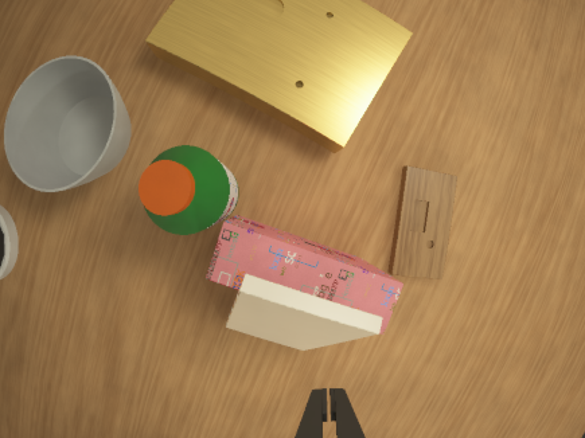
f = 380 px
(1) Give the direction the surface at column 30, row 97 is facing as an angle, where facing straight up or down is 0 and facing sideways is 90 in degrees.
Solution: ~82°
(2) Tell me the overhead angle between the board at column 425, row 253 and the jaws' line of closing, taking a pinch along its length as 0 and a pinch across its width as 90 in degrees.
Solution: ~81°
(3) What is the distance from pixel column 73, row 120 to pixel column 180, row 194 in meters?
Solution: ~0.244 metres
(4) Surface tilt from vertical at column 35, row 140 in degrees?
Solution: ~12°
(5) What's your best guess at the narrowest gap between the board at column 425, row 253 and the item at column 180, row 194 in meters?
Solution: ~0.160 metres
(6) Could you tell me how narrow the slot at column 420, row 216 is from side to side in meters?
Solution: ~0.017 metres
